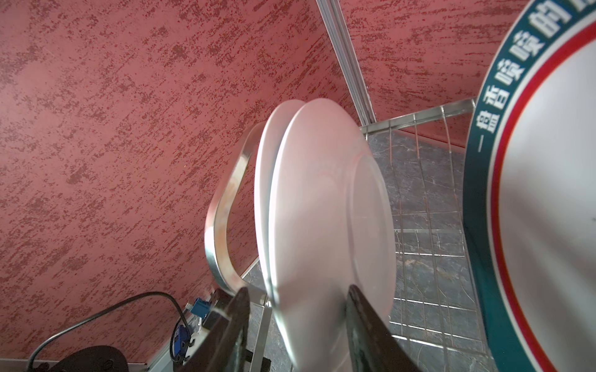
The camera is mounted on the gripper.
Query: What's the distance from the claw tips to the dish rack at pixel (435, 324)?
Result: approx. 40.9 centimeters
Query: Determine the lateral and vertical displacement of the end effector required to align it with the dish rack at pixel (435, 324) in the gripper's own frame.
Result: 24.8 centimeters right and 28.5 centimeters down
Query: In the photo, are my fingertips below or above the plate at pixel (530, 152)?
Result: below
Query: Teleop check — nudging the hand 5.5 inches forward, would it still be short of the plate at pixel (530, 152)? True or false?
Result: false
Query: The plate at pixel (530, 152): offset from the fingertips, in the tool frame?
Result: 15.1 centimeters right, 4.3 centimeters up and 6.2 centimeters forward
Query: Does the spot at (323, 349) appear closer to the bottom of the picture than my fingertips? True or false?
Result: true
